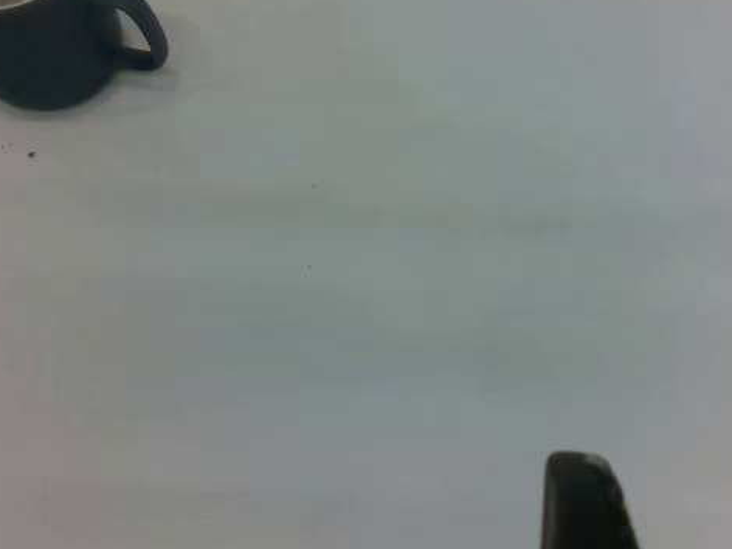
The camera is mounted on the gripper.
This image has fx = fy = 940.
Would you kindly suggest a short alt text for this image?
Dark mug at a tabletop's corner
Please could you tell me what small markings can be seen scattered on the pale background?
A few tiny dark specks
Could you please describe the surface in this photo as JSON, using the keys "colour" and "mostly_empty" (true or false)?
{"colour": "pale grey", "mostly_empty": true}
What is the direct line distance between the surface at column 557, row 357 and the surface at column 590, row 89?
approx. 185 mm
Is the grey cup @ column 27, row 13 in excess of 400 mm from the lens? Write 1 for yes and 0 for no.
1
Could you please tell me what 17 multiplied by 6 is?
102
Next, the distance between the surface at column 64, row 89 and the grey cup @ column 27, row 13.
approx. 64 mm
